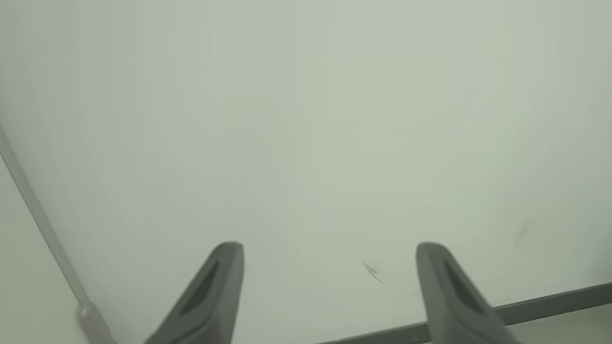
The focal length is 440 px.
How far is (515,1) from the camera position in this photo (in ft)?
1.890

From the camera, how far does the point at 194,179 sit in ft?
2.141

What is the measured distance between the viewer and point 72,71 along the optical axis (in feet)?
1.957

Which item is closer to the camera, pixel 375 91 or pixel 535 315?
pixel 375 91

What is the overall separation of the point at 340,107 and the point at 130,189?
0.327 meters

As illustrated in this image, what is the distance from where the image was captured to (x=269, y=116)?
626mm

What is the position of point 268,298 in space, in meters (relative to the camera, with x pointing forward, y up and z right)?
(0.727, -0.214, -0.063)

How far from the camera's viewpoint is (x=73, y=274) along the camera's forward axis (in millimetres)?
679

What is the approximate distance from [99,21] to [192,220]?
0.297 m

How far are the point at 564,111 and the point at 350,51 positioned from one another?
0.336m

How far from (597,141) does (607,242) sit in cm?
19.6

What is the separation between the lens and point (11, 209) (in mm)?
594

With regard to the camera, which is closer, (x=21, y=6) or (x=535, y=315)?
(x=21, y=6)

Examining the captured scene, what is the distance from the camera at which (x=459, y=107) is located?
2.058ft

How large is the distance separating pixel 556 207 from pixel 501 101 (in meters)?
0.214

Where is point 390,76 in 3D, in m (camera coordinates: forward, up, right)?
(0.610, 0.132, 0.117)

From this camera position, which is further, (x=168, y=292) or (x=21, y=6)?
(x=168, y=292)

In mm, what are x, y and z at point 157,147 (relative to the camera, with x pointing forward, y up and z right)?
(634, 33, -209)

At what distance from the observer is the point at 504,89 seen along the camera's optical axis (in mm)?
619

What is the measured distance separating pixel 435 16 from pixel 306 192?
0.307m

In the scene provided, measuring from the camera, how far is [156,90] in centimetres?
60.9
